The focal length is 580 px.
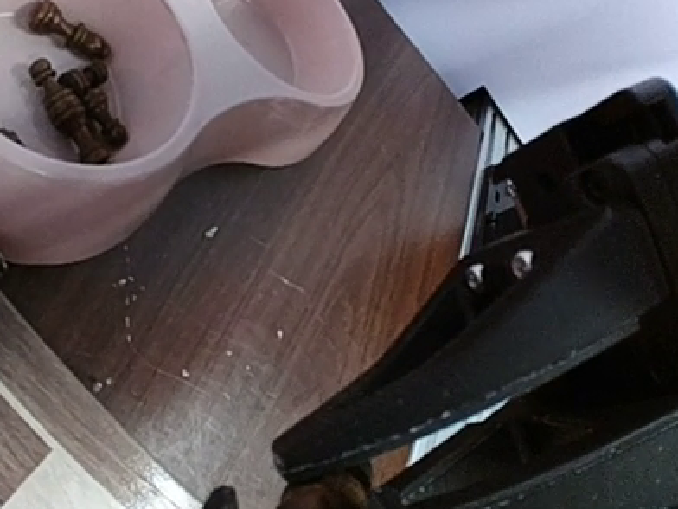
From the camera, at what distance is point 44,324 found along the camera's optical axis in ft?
0.69

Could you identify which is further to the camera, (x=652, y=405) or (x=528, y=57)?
(x=528, y=57)

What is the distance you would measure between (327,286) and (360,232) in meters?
0.06

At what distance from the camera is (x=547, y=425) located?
127 millimetres

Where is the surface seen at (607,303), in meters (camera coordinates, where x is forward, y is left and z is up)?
(0.097, -0.048, -0.009)

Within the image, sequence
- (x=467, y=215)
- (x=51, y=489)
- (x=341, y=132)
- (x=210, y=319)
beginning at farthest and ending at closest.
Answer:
(x=467, y=215) → (x=341, y=132) → (x=210, y=319) → (x=51, y=489)

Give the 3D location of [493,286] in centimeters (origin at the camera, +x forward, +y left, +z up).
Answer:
(13.7, -3.7, -0.8)

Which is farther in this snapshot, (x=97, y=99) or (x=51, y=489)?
(x=97, y=99)

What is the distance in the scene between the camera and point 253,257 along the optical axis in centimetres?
31.0

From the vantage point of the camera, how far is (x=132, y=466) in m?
0.20

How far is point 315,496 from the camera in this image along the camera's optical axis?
0.296 ft

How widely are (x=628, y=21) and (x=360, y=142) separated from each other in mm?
351

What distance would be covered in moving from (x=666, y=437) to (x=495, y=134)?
581mm

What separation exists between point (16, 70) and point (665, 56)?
24.04 inches

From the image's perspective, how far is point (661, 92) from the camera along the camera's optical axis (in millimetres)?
107

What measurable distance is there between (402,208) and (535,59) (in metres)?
0.29

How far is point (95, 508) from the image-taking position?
17.9cm

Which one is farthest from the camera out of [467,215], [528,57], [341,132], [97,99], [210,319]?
[528,57]

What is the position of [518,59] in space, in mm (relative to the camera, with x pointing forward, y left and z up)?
(603, -202, 213)

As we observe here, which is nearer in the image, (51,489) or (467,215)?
(51,489)

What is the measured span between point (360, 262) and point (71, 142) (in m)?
0.20

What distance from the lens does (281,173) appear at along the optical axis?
35.0cm

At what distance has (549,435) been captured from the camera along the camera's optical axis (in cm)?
12.5
